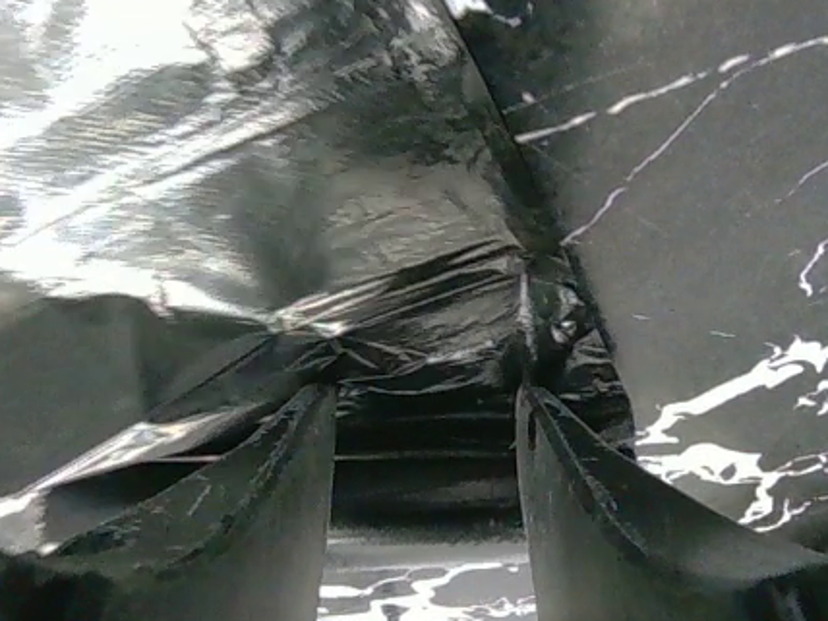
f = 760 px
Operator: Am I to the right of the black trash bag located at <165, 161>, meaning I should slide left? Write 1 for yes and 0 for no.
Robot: 1
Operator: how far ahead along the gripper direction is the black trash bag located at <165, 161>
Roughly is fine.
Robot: 1 cm from the fingertips.
